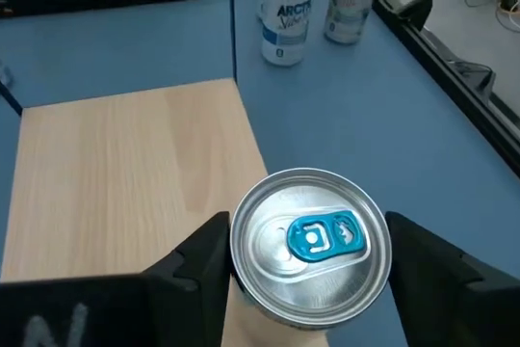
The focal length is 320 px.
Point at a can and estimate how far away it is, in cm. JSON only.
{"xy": [309, 253], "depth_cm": 9.4}
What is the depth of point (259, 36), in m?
0.44
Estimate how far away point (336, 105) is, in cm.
38.0
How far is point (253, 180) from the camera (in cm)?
26.6
